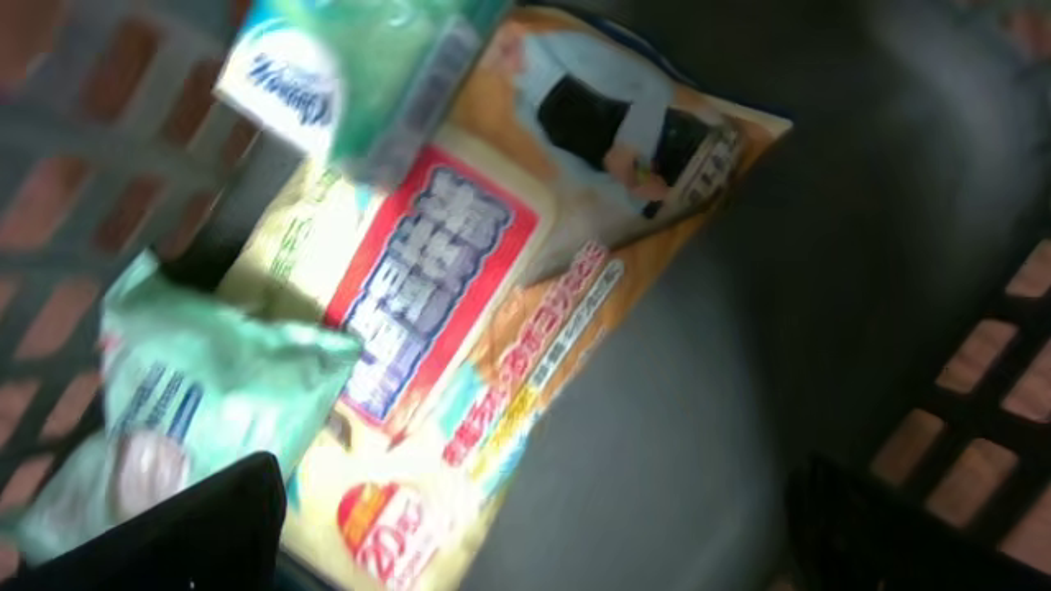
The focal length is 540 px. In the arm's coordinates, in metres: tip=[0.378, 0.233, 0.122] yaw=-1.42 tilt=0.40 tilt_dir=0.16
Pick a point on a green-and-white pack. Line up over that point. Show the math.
Green-and-white pack: at (329, 66)
Spot straight below the gripper: (526, 397)
Error right in the picture ≈ -0.046 m
Error up in the picture ≈ 0.084 m
Picture right, in the arm's axes = (cos(yaw), sin(yaw)) = (cos(-1.42), sin(-1.42)) = (0.150, -0.989)
Picture up, in the arm's axes = (-sin(yaw), cos(yaw)) = (0.989, 0.150)
Move = error right * picture right + error up * picture up = -0.046 * (0.150, -0.989) + 0.084 * (0.989, 0.150) = (0.076, 0.058) m
Target = tip + move = (0.378, 0.233) + (0.076, 0.058) = (0.454, 0.291) m
Length of the move = sqrt(0.076^2 + 0.058^2) = 0.096 m
Lined up before the move (within 0.02 m)? 0.096 >= 0.02, so no
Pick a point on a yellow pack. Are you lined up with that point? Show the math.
Yellow pack: at (542, 312)
Spot straight below the gripper: (526, 397)
Error right in the picture ≈ 0.004 m
Error up in the picture ≈ 0.026 m
Picture right, in the arm's axes = (cos(yaw), sin(yaw)) = (cos(-1.42), sin(-1.42)) = (0.150, -0.989)
Picture up, in the arm's axes = (-sin(yaw), cos(yaw)) = (0.989, 0.150)
Move = error right * picture right + error up * picture up = 0.004 * (0.150, -0.989) + 0.026 * (0.989, 0.150) = (0.026, 0.000) m
Target = tip + move = (0.378, 0.233) + (0.026, 0.000) = (0.404, 0.233) m
Length of the move = sqrt(0.026^2 + 0.000^2) = 0.026 m
Lined up (within 0.02 m)? 0.026 >= 0.02, so no
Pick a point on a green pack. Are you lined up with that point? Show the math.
Green pack: at (181, 378)
Spot straight below the gripper: (526, 397)
Error right in the picture ≈ -0.098 m
Error up in the picture ≈ 0.007 m
Picture right, in the arm's axes = (cos(yaw), sin(yaw)) = (cos(-1.42), sin(-1.42)) = (0.150, -0.989)
Picture up, in the arm's axes = (-sin(yaw), cos(yaw)) = (0.989, 0.150)
Move = error right * picture right + error up * picture up = -0.098 * (0.150, -0.989) + 0.007 * (0.989, 0.150) = (-0.008, 0.098) m
Target = tip + move = (0.378, 0.233) + (-0.008, 0.098) = (0.370, 0.331) m
Length of the move = sqrt((-0.008)^2 + 0.098^2) = 0.098 m
Lined up (within 0.02 m)? 0.098 >= 0.02, so no
